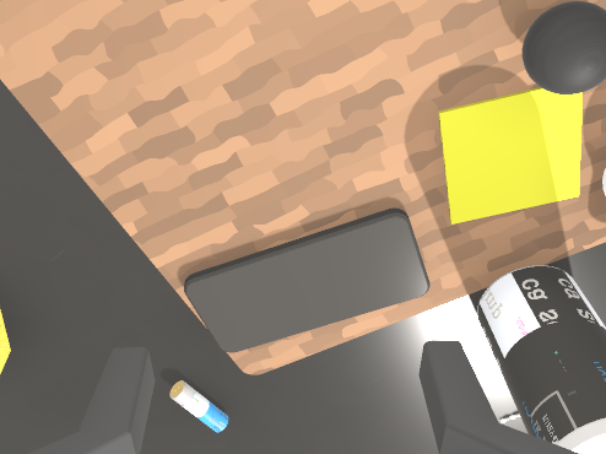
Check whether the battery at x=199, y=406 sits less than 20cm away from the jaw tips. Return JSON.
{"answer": false}
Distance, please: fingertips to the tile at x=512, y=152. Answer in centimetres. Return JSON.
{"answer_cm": 26.2}
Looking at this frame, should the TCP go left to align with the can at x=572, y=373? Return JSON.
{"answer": false}
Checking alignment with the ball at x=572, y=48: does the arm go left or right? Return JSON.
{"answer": "right"}
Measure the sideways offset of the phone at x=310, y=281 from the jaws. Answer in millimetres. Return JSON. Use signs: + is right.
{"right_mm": 20}
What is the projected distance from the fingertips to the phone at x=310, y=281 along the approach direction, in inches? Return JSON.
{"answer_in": 8.1}
